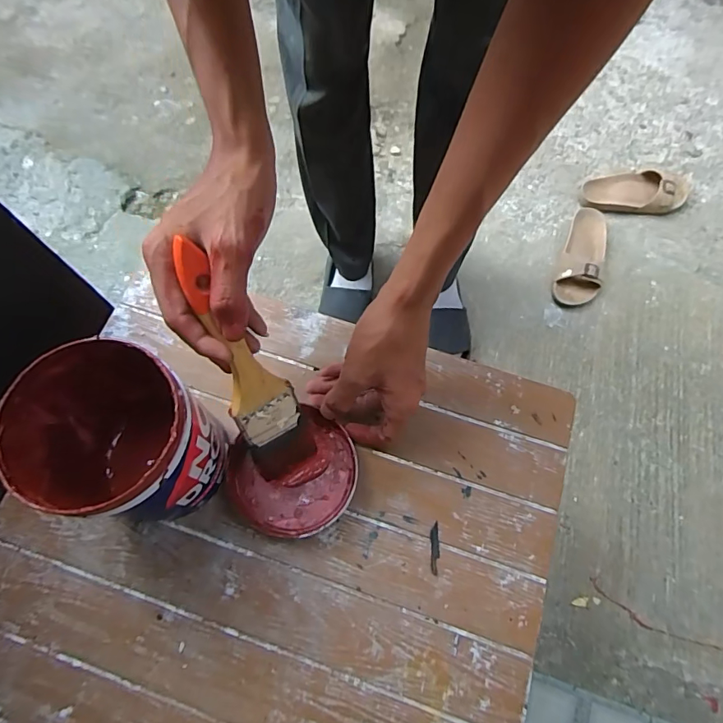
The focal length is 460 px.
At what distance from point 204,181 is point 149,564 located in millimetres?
302

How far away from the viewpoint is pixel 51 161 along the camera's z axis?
3.633 feet

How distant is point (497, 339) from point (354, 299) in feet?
1.025

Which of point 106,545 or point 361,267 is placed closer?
point 106,545

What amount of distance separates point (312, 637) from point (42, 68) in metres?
1.551

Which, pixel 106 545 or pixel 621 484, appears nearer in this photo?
pixel 106 545

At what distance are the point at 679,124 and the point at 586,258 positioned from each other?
0.513m

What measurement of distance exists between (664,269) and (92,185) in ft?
4.290

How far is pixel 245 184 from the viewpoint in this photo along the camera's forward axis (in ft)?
0.929

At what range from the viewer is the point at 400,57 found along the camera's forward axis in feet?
4.134

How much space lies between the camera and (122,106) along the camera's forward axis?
1.180 m

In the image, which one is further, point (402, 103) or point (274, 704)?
point (402, 103)

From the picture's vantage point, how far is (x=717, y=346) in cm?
95.7

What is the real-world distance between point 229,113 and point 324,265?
0.701 meters

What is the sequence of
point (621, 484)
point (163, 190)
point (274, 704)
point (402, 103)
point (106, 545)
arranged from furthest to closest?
point (402, 103) > point (163, 190) > point (621, 484) > point (106, 545) > point (274, 704)

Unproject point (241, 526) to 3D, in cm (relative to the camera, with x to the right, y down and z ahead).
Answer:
(-10.1, 13.9, 39.1)

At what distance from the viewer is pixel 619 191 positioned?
3.491 ft

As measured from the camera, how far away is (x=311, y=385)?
0.415 metres

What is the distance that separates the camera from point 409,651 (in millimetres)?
358

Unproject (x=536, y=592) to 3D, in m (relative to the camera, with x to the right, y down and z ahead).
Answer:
(0.141, 0.186, 0.374)

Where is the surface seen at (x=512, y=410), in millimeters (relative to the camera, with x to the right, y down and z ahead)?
(140, 45, 432)

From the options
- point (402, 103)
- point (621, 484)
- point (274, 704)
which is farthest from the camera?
point (402, 103)

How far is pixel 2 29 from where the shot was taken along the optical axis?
1.289m
